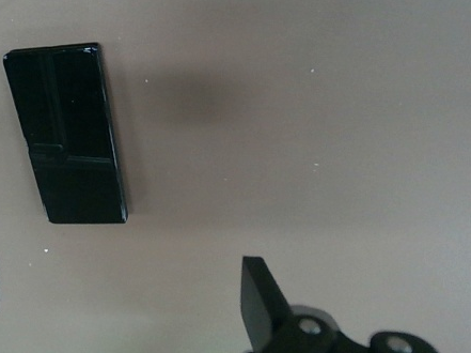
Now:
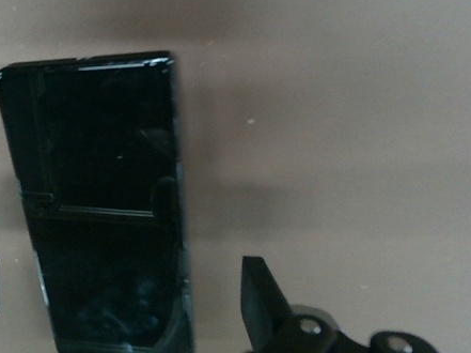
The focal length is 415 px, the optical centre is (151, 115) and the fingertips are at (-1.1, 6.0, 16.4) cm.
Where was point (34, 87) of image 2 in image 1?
[44, 64]
